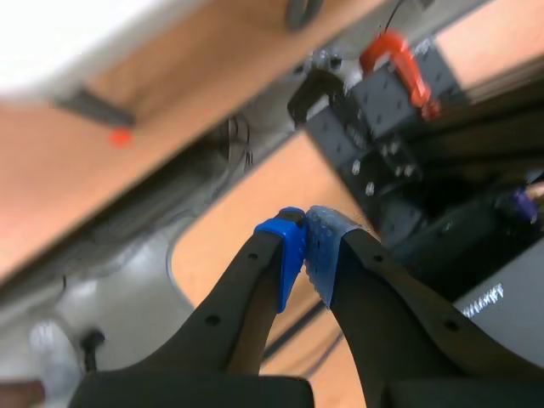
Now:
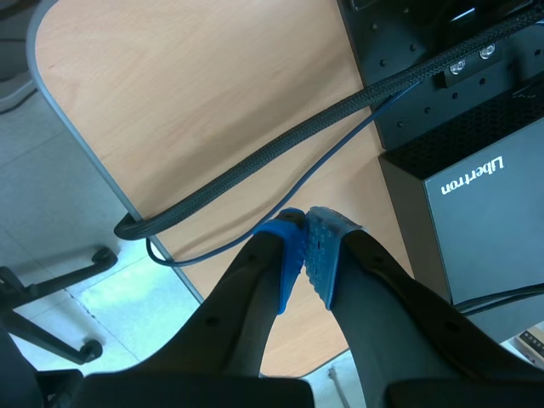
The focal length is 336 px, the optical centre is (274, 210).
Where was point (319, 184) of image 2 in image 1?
hidden
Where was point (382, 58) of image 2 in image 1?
[392, 225]
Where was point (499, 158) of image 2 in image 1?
[497, 288]
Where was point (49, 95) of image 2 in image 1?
[178, 285]
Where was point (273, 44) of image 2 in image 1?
hidden
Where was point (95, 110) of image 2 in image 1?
[205, 290]
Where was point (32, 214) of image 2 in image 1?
[129, 353]
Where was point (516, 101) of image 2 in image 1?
[504, 238]
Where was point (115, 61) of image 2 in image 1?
[217, 258]
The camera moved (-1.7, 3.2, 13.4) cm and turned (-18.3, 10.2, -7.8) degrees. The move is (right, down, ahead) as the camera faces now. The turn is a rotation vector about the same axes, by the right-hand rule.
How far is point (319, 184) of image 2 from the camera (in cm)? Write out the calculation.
Match in image 1: hidden, so can't triangulate
Depth by eye ≈ 34.0 cm
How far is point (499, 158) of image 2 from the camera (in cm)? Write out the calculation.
Match in image 1: (497, 288)
Lens distortion: small
Without the rotation = (497, 288) rotated by (18.3, -10.2, 7.8) degrees = (410, 199)
Parallax in x = 410 − 499 = -89 px
Pixels from centre = 410 − 274 = 136 px
Depth = (focal length × move right − pixels from centre × move ahead) / parallax = (336 × (-1.7) − 136 × 13.4) / (-89) = (-571.2 − 1822.4) / (-89) = -2393.6 / (-89) = 26.9 cm
